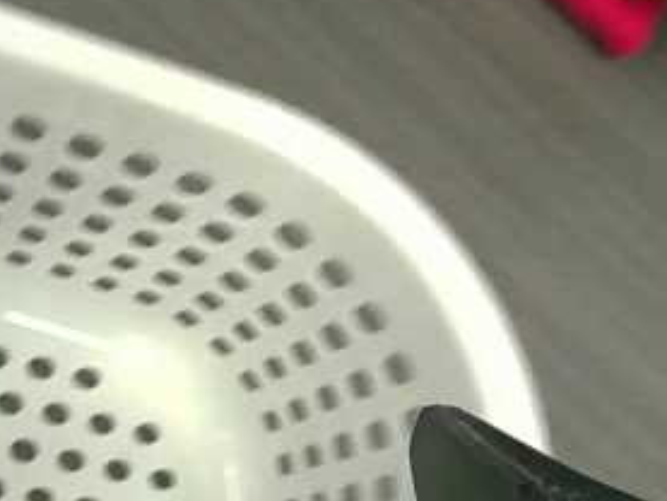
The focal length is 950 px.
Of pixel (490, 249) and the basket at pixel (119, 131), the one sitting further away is pixel (490, 249).
